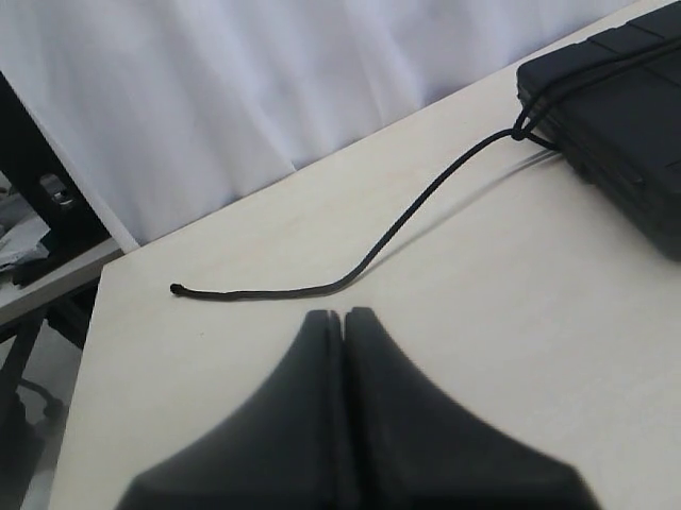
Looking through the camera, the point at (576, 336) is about 32.4 centimetres away.
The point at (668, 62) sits 40.6 centimetres from the camera.
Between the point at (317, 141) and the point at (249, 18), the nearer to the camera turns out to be the point at (249, 18).
